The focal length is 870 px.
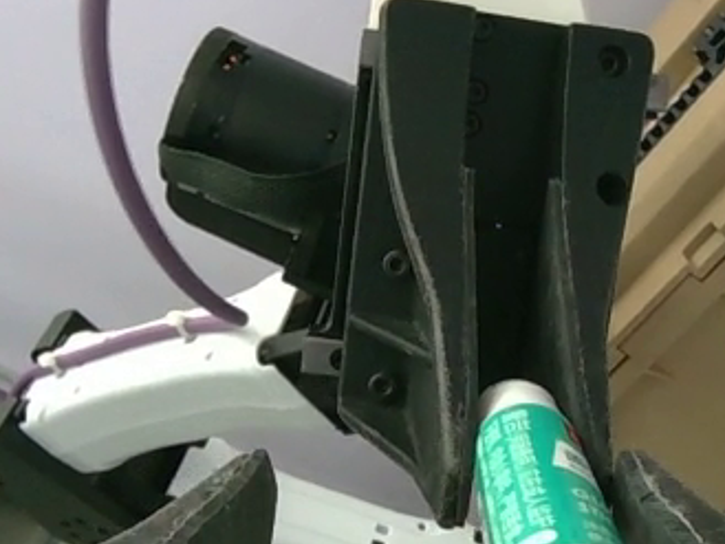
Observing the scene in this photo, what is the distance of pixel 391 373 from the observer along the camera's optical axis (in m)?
0.206

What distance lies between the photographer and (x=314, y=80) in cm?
30.3

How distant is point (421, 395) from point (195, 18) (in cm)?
55.6

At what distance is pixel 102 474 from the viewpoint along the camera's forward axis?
19.45 inches

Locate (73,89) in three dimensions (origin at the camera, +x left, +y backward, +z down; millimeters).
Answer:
(220, -715, -139)

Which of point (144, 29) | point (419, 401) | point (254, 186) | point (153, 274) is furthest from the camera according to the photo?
point (153, 274)

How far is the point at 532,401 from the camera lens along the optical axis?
0.148 meters

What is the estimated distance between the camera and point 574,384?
0.157 metres

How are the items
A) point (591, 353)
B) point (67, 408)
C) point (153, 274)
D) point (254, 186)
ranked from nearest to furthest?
point (591, 353) < point (254, 186) < point (67, 408) < point (153, 274)

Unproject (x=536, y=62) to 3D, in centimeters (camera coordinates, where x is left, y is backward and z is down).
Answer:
(-4.1, -20.6, -4.9)

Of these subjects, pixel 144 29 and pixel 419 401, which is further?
pixel 144 29

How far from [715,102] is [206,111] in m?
0.292

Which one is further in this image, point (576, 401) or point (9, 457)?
point (9, 457)

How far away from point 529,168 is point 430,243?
0.125 ft

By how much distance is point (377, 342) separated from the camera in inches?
8.20

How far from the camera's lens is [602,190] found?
19.6cm

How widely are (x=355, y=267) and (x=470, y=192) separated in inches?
1.53

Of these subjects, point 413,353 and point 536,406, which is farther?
point 413,353

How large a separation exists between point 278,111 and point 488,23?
10.4cm

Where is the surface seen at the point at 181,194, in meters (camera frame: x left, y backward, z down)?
(0.063, -0.321, -0.026)

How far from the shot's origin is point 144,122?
0.719 m

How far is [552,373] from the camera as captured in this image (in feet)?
0.555

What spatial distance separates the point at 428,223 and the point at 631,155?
53 millimetres
